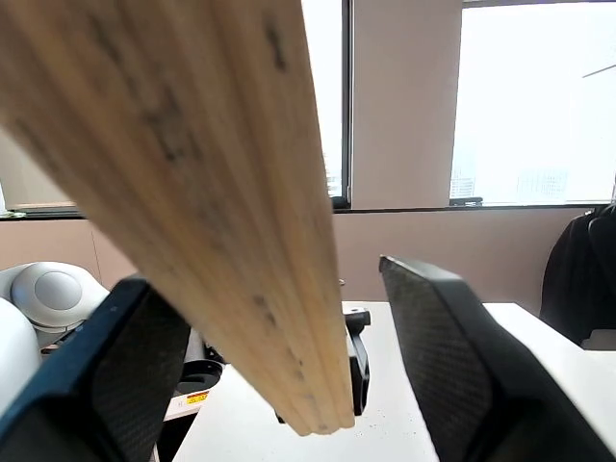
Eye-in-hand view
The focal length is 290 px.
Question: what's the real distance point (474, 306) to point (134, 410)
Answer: ~79 millimetres

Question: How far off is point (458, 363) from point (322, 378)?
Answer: ~50 millimetres

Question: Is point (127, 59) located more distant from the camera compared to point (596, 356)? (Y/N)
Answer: N

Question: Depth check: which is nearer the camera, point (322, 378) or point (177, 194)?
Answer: point (177, 194)

